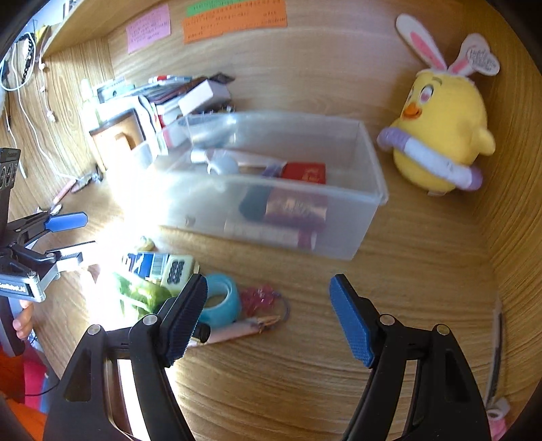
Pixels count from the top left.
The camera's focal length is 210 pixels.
**Question:** Which one is deeper in the image, pixel (140,175) or pixel (125,93)?
**Answer:** Pixel (125,93)

**Question:** Distance of pixel (249,283) from the lens? Round it.
**Answer:** ~17cm

**Question:** Find the distance between pixel (200,250) and pixel (125,93). Round it.
**Answer:** ~39cm

**Question:** how far away is pixel (232,81) from the camera in this shot
Round it.
**Answer:** ~33cm

**Question:** How far is pixel (92,177) away from pixel (232,81)? Round it.
**Answer:** ~36cm

